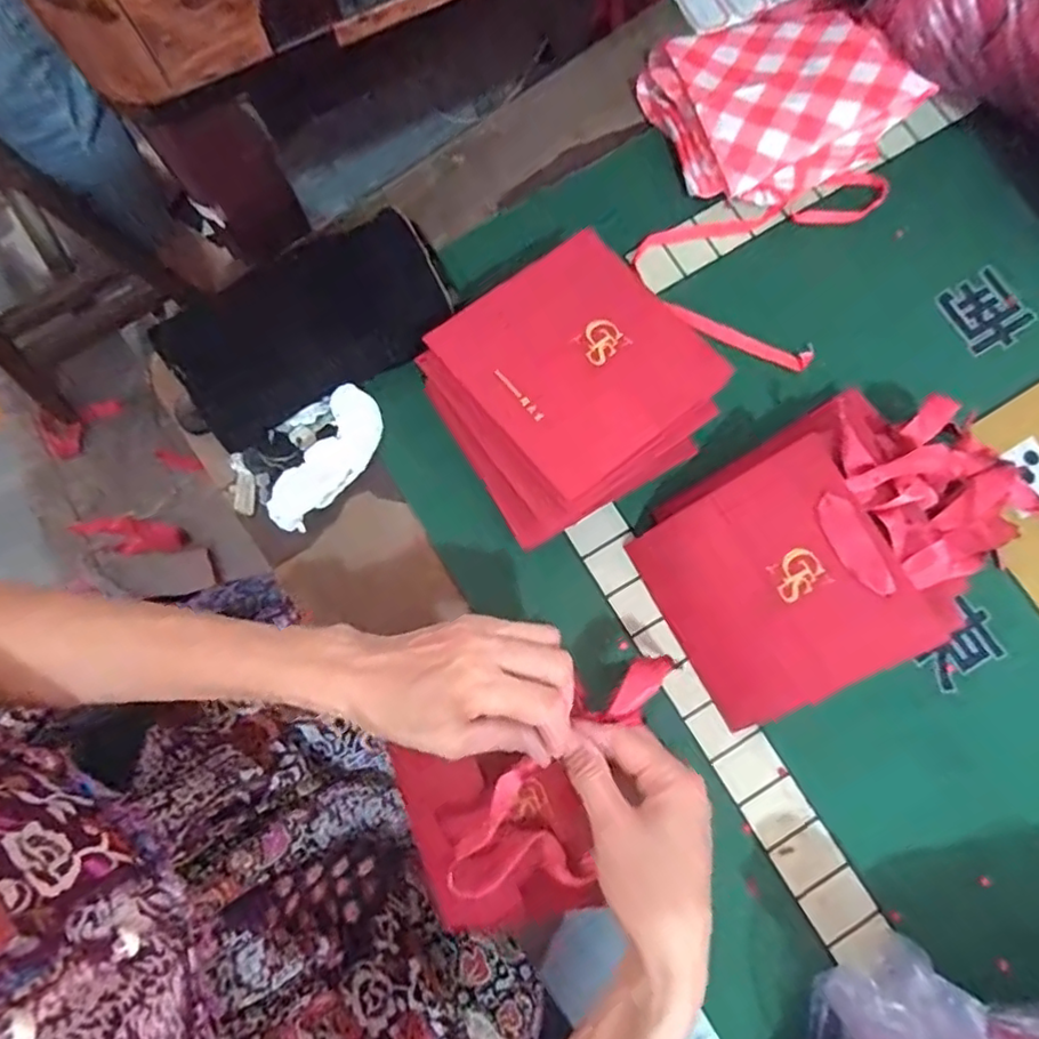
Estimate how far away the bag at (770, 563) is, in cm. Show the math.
Edge pixels: (723, 484), (843, 689)
Real size ≈ 14.8 cm
Size in pixels = √((843 − 723)² + (689 − 484)²) = 238 px
Focal length ≈ 670 px
Depth = focal length × real size ÷ size in pixels = 670 × 14.8 ÷ 238 = 41.7 cm
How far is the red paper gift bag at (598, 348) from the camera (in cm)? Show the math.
Edge pixels: (513, 275), (657, 442)
Real size ≈ 13.9 cm
Size in pixels = √((657 − 513)² + (442 − 275)²) = 221 px
Depth = focal length × real size ÷ size in pixels = 670 × 13.9 ÷ 221 = 42.1 cm
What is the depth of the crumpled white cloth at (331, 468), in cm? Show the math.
Edge pixels: (375, 400), (266, 509)
Real size ≈ 10.8 cm
Size in pixels = √((375 − 266)² + (509 − 400)²) = 154 px
Depth = focal length × real size ÷ size in pixels = 670 × 10.8 ÷ 154 = 47.0 cm
